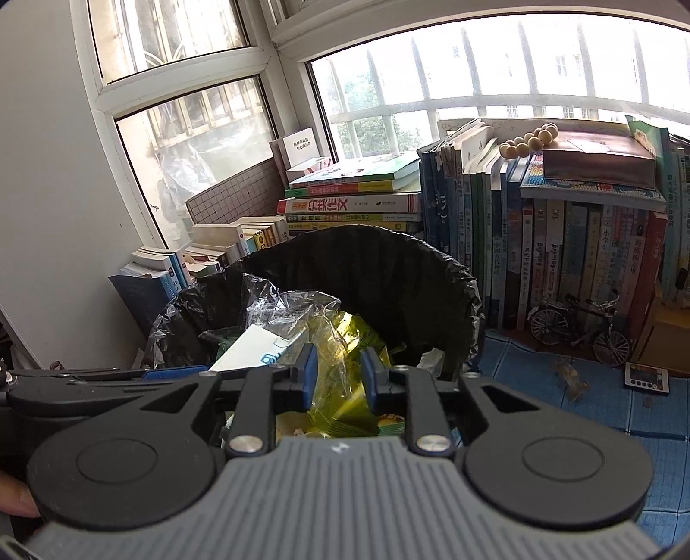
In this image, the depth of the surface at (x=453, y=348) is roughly 9.3 inches.
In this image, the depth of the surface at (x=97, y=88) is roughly 15.1 inches.
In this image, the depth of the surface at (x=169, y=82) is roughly 19.5 inches.
